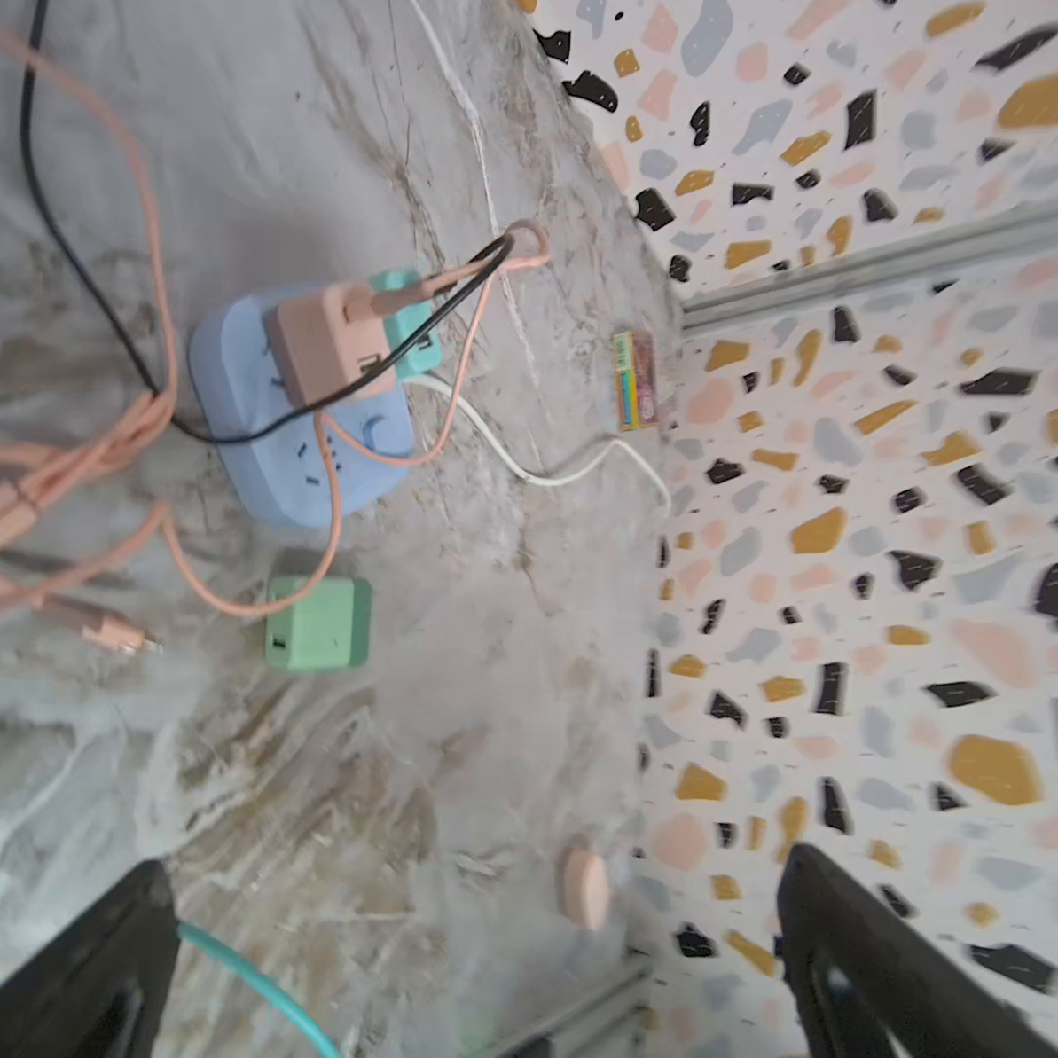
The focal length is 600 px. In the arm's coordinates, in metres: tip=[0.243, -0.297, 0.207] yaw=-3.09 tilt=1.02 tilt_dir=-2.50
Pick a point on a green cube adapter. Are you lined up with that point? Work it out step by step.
Green cube adapter: at (315, 634)
Spot straight below the gripper: (29, 710)
Offset right in the image: about 0.103 m
Offset up in the image: about 0.018 m
Image right, in the arm's axes = (cos(yaw), sin(yaw)) = (cos(-3.09), sin(-3.09)) = (-0.999, -0.052)
Image up, in the arm's axes = (-sin(yaw), cos(yaw)) = (0.052, -0.999)
Move = offset right * image right + offset up * image up = 0.103 * (-0.999, -0.052) + 0.018 * (0.052, -0.999) = (-0.102, -0.023) m
Target = tip + move = (0.243, -0.297) + (-0.102, -0.023) = (0.141, -0.320) m
Distance to move = sqrt((-0.102)^2 + (-0.023)^2) = 0.105 m
Lined up (within 0.02 m)? 0.105 >= 0.02, so no
